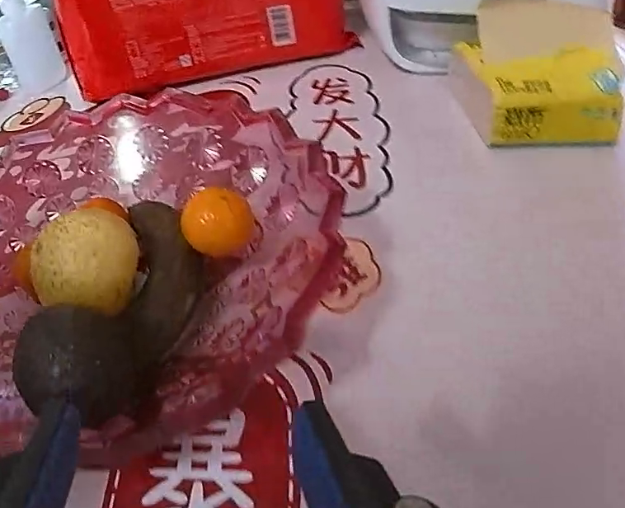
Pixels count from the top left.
Depth estimate for the surface at (x=226, y=495), please. Report lengths in centimetres. Roughly is fine. Around 22 cm.
Which one's further back, the surface at (x=260, y=440) or the surface at (x=404, y=60)? The surface at (x=404, y=60) is deeper.
From the camera, how far is the surface at (x=592, y=172) in centimetres? Roughly is fine. The surface at (x=592, y=172) sits about 36 cm away.
Tell me how far it is between the surface at (x=260, y=440) and the surface at (x=592, y=172). Report lengths in centimetres. Roughly is fine. Best guess: 33 cm.
Quick one: depth of the surface at (x=327, y=278) in centimetres? Roughly is fine. 22 cm from the camera.
How far away from the viewer does the surface at (x=85, y=87) sit in centimetres? Roughly is fine. Maybe 47 cm.
